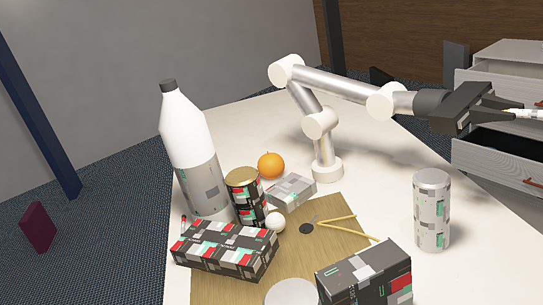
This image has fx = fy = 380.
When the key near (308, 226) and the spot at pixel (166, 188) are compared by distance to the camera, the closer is the key near (308, 226).
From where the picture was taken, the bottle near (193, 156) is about 27.4 inches away.
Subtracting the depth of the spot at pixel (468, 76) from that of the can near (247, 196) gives -31.1 inches.
